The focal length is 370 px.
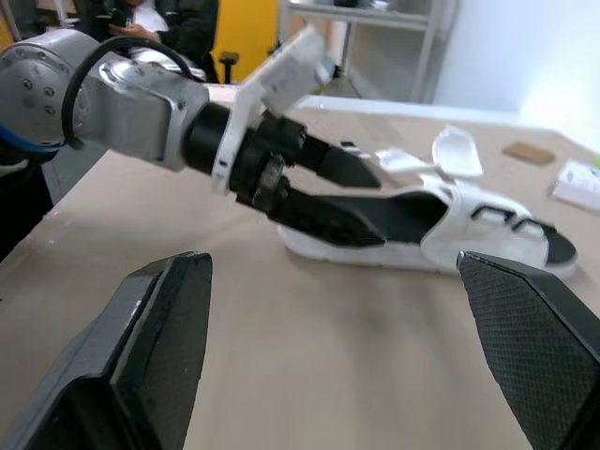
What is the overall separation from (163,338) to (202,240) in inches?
10.19

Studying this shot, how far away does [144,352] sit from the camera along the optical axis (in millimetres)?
59

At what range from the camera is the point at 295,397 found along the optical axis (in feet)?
0.677

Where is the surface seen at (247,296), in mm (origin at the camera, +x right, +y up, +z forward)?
(-39, -53, 268)

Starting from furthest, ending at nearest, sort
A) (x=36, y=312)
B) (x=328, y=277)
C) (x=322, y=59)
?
1. (x=328, y=277)
2. (x=36, y=312)
3. (x=322, y=59)

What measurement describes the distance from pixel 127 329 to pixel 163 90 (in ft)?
0.669

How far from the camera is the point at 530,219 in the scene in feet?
0.952

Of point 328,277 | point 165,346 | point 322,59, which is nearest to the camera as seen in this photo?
point 165,346

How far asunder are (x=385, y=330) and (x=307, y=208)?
10.4 cm

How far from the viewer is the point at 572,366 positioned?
0.061 metres

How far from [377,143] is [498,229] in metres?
0.322

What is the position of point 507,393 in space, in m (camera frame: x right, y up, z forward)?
(0.046, -0.037, 0.079)

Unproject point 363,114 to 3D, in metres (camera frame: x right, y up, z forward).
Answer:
(0.121, 0.210, 0.701)

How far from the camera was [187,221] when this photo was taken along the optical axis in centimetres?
33.7

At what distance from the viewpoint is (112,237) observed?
1.011 feet

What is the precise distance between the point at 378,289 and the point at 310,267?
0.186ft

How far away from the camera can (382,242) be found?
0.805ft

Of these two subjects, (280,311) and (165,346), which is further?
(280,311)

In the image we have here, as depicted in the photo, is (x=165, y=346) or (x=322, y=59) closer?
(x=165, y=346)

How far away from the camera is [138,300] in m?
0.067

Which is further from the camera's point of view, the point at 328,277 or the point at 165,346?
the point at 328,277

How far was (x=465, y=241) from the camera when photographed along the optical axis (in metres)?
0.292

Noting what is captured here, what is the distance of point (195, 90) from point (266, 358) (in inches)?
6.99
